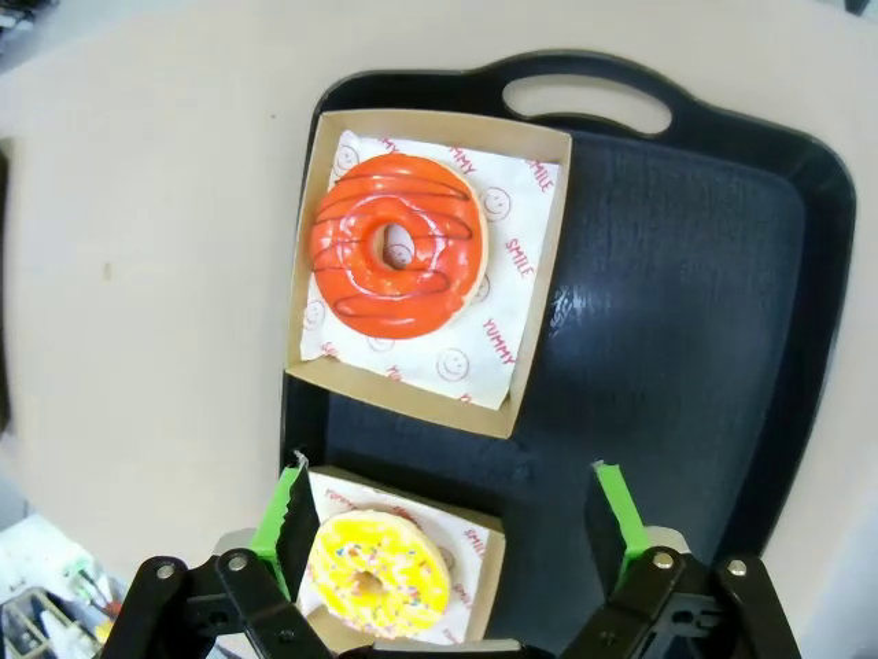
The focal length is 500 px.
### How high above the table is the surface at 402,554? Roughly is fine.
0.04 m

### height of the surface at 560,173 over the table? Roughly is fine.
0.02 m

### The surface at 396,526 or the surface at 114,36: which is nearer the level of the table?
the surface at 114,36

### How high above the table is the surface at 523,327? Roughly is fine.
0.02 m

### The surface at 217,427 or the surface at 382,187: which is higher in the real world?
the surface at 382,187

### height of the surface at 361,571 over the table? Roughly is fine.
0.04 m

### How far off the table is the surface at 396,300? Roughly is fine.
0.04 m

